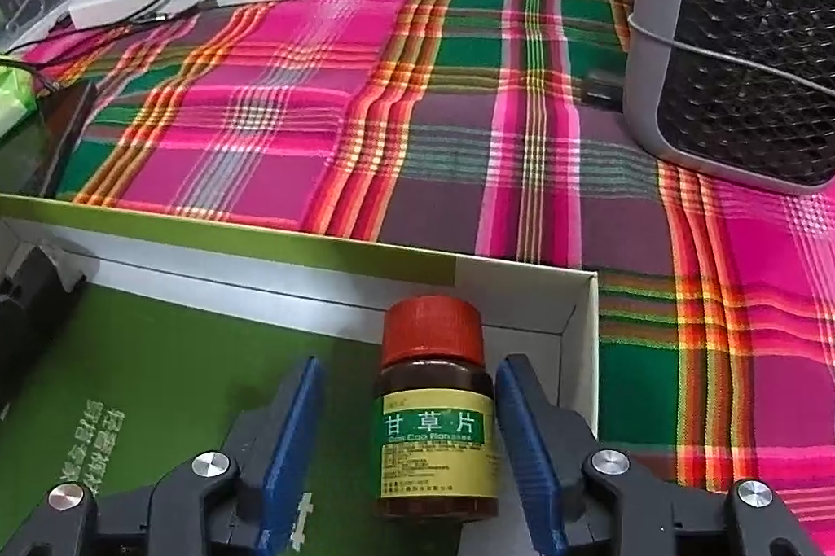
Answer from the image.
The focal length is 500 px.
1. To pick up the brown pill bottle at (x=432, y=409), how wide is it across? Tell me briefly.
The brown pill bottle at (x=432, y=409) is approximately 2.8 cm in width.
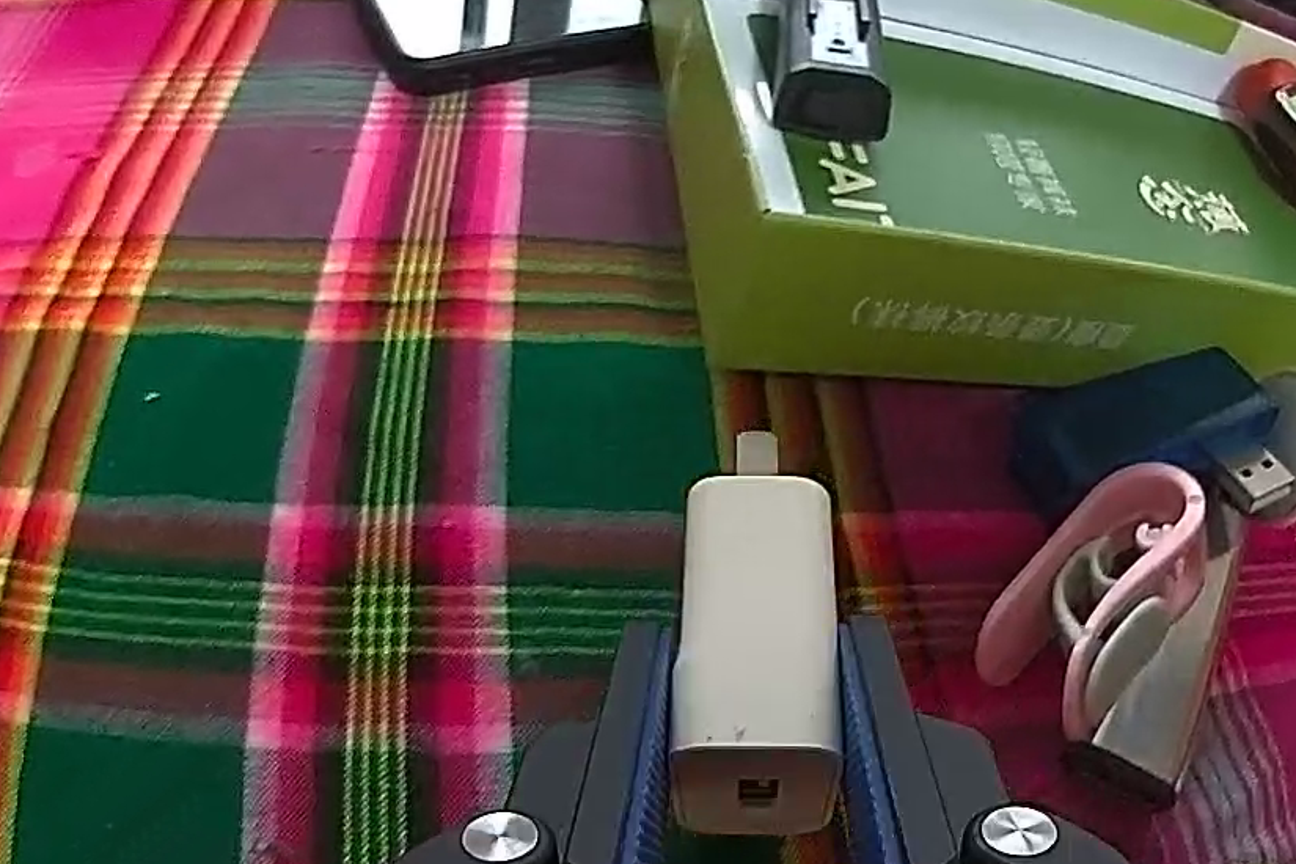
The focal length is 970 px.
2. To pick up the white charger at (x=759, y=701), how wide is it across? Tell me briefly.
The white charger at (x=759, y=701) is approximately 1.8 cm in width.
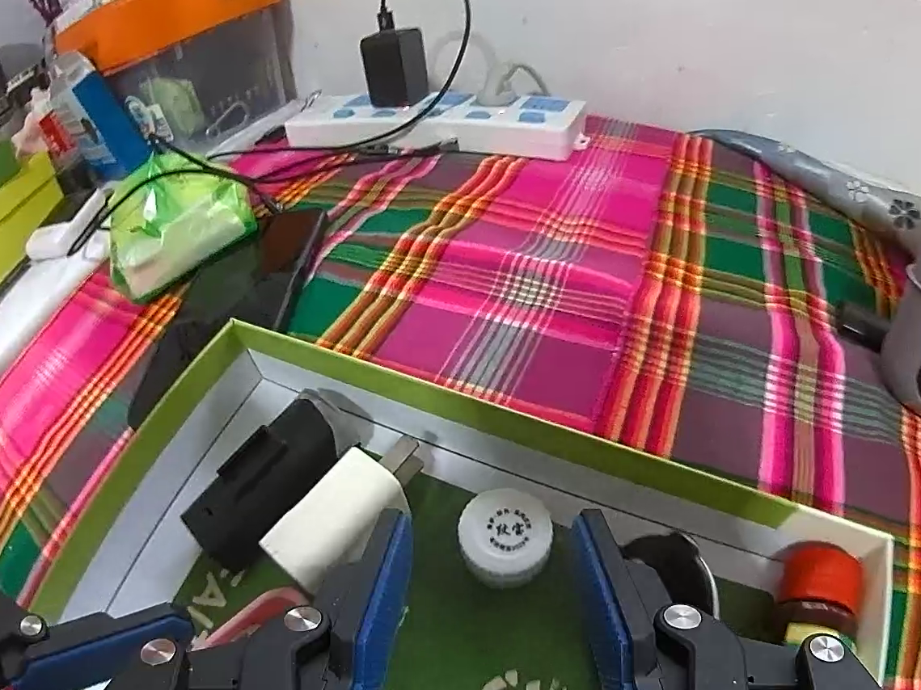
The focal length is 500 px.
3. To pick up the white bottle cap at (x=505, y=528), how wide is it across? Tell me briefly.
The white bottle cap at (x=505, y=528) is approximately 2.6 cm in width.
